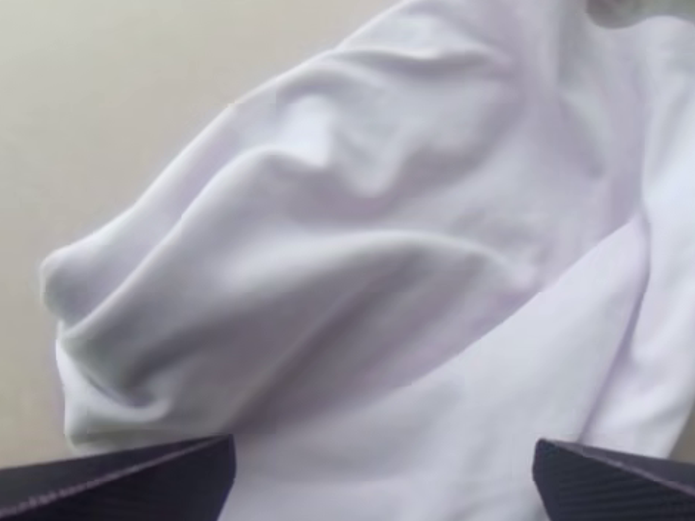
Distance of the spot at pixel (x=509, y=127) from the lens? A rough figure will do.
7 inches
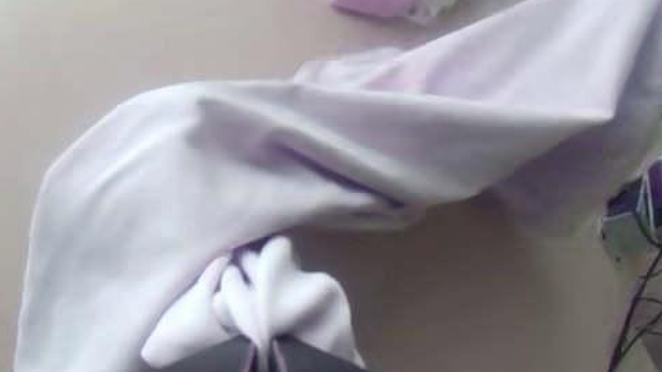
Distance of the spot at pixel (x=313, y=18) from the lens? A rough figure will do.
17 inches
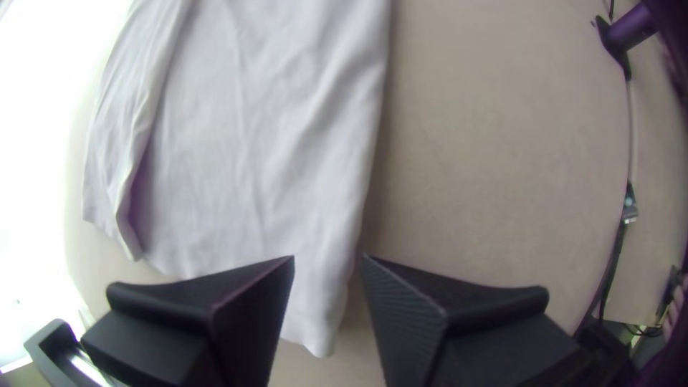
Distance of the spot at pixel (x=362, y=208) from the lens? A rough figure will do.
5 inches
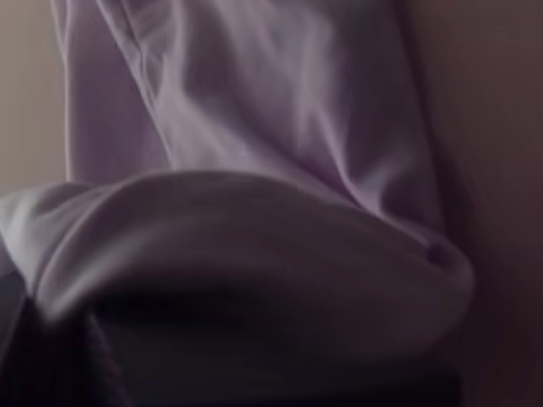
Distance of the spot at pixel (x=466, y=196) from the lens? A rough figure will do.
8 inches
